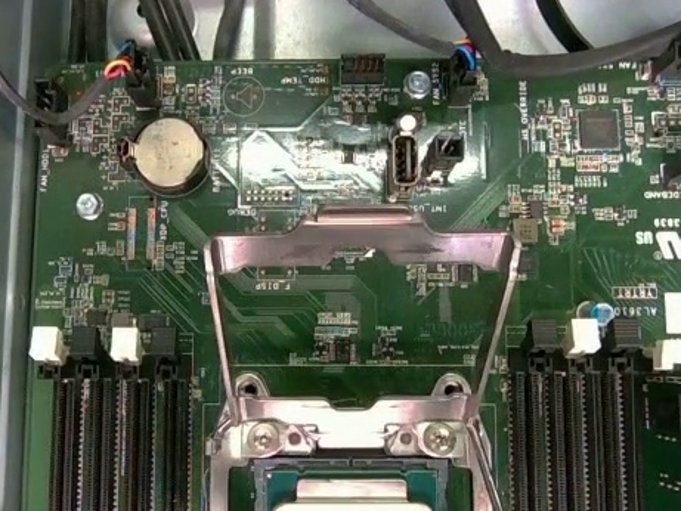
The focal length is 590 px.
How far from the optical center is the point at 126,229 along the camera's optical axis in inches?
6.50

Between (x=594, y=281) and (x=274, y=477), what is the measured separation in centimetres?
10.4

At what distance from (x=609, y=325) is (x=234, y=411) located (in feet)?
0.326

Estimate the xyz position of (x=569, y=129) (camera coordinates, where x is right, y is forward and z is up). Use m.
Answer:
(0.066, 0.174, 0.036)

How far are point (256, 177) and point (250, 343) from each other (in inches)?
1.87

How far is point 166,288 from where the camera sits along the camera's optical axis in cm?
16.2

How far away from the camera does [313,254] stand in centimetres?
15.8

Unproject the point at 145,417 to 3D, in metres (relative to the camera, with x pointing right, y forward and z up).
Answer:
(-0.053, 0.153, -0.044)

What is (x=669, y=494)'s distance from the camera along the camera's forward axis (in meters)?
0.141

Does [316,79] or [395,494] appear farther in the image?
[316,79]

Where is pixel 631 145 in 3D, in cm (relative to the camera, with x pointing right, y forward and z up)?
(8.3, 17.5, 3.1)

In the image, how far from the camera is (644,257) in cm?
16.9

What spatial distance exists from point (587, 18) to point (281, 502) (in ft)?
0.574

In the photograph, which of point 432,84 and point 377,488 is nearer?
point 377,488

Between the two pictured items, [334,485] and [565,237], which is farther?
[565,237]

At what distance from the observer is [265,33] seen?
0.193 metres

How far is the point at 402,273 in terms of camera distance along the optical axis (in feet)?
0.543

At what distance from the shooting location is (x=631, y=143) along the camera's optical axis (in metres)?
0.175

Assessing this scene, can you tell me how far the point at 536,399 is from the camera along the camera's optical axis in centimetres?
15.8

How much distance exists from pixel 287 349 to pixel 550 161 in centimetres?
9.2

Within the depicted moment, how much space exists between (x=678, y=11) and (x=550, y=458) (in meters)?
0.148
